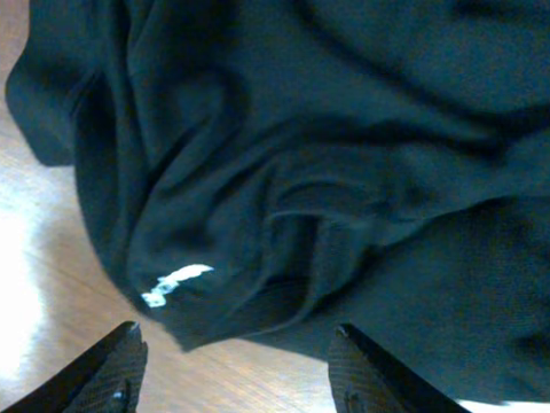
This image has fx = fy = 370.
fingertip plane to the black fabric at 256,150: 9.6 cm.
left-right and up-down from the tool axis to the black fabric at 256,150: 0.9 cm to the right; 2.2 cm up.
